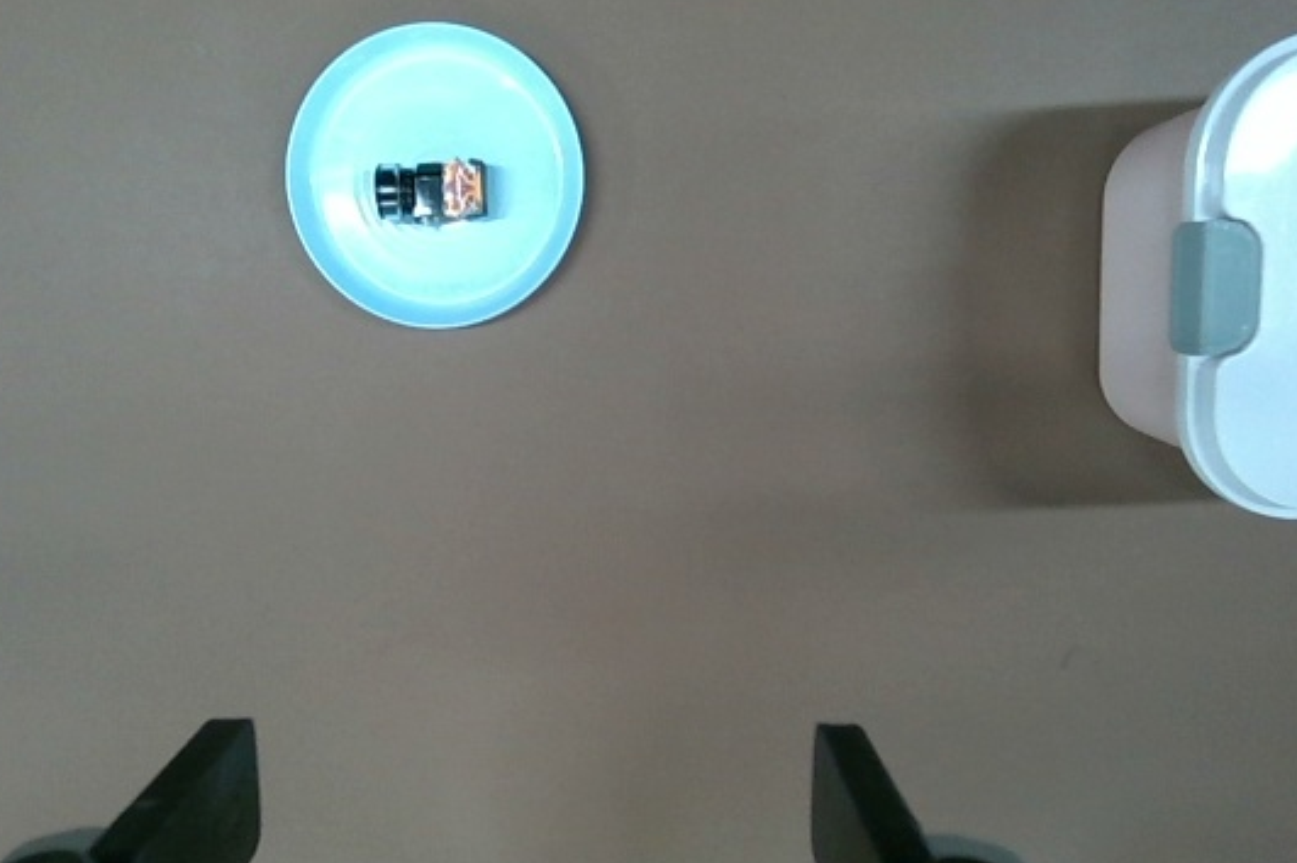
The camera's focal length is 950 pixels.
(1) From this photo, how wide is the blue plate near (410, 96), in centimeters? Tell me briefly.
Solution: The blue plate near (410, 96) is roughly 18.7 cm across.
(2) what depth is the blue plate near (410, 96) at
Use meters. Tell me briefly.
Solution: The blue plate near (410, 96) sits 0.592 m from the camera.
